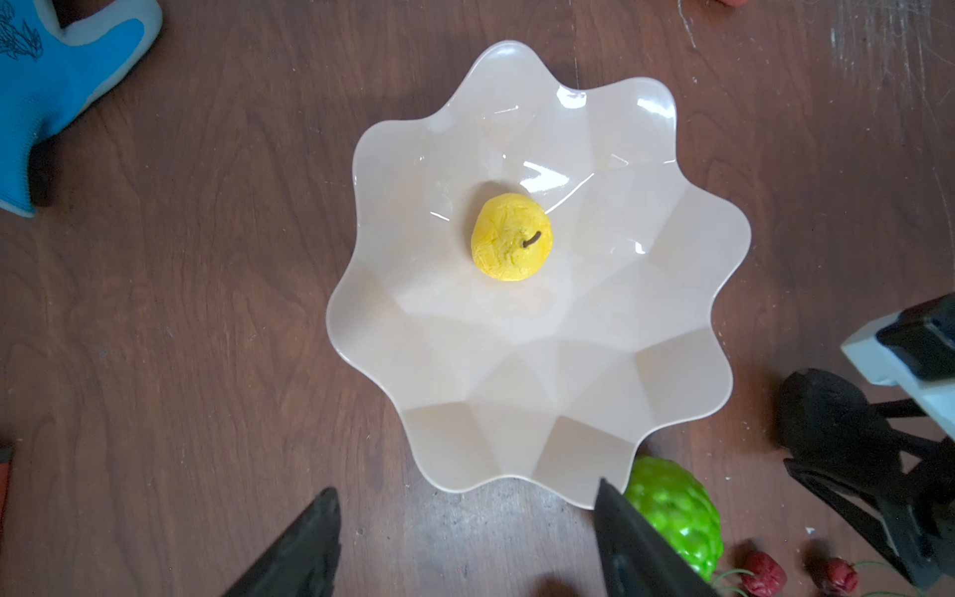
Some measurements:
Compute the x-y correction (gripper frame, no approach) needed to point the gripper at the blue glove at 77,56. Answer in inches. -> left by 9.5 in / up by 4.9 in
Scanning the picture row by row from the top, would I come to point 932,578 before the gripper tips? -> no
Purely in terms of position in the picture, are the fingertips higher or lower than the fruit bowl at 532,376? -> lower
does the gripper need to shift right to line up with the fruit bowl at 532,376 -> yes
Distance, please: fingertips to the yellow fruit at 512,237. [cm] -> about 15.0 cm
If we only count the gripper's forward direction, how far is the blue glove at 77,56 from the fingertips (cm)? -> about 19.4 cm
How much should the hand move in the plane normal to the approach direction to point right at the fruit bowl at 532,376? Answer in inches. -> right by 1.9 in / down by 2.6 in
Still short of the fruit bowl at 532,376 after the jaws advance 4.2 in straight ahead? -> yes
